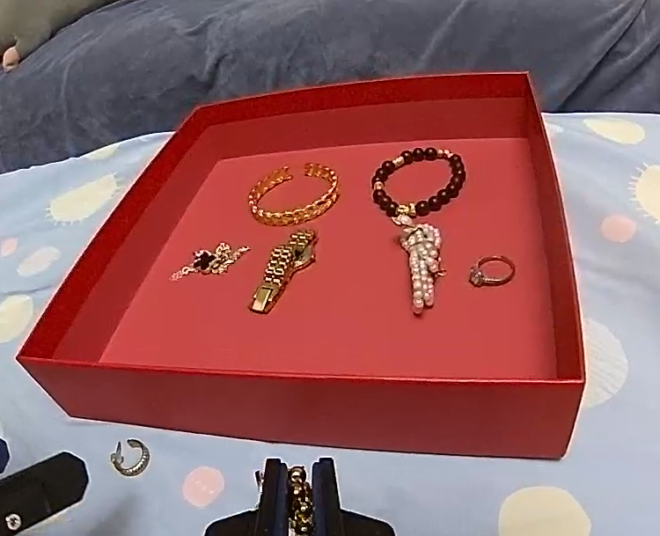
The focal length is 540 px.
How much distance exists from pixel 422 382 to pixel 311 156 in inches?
9.89

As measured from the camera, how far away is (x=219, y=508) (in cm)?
19.9

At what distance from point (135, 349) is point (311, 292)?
100 millimetres

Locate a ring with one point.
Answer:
(492,271)

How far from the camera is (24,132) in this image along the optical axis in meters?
1.006

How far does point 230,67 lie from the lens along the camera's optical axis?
2.796 feet

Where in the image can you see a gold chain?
(298, 501)

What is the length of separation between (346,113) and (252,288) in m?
0.149

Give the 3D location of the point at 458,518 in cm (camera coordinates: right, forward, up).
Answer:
(4.8, 17.8, -9.0)

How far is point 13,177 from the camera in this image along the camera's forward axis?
0.531 m

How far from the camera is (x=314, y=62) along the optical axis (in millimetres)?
812

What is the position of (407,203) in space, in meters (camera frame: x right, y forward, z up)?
(0.045, 0.310, 0.037)

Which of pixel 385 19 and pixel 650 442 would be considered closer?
pixel 650 442

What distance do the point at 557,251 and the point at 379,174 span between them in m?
0.143

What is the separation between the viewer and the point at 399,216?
1.012ft

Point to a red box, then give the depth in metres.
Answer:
(298,408), 0.193 metres

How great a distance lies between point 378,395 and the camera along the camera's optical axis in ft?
0.581

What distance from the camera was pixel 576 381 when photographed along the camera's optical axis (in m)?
0.151

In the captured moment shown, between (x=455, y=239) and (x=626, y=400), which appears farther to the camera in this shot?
(x=455, y=239)

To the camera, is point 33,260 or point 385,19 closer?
point 33,260
